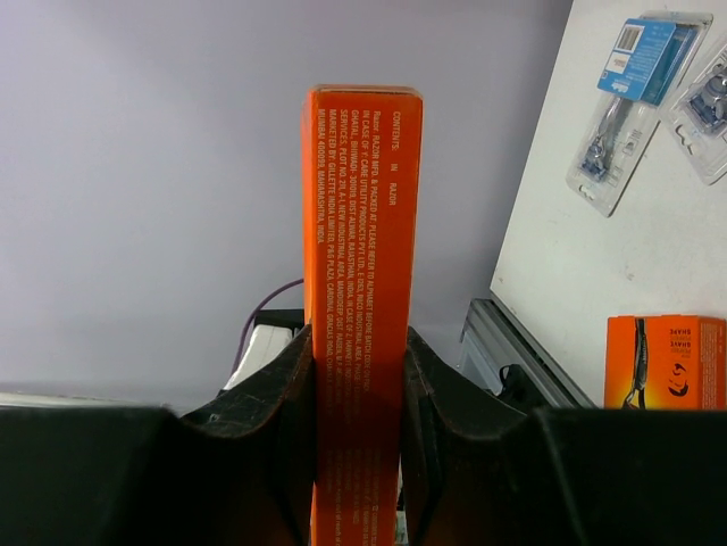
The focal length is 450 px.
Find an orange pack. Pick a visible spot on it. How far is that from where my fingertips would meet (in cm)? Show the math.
Where the fingertips would meet: at (352, 328), depth ≈ 14.9 cm
Orange pack: at (361, 131), depth ≈ 9.7 cm
Ahead = object depth − fingertip depth = 9.7 − 14.9 = -5.2 cm
Right of the fingertips ≈ 0.3 cm
Down from the fingertips ≈ -4.9 cm
Distance = √(ahead² + right² + down²) = √((-5.2)² + 0.3² + (-4.9)²) = 7.2 cm
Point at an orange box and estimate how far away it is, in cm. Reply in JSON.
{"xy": [665, 361], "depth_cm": 36.3}
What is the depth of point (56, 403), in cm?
77.4
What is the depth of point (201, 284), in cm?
74.5
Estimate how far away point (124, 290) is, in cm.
73.3
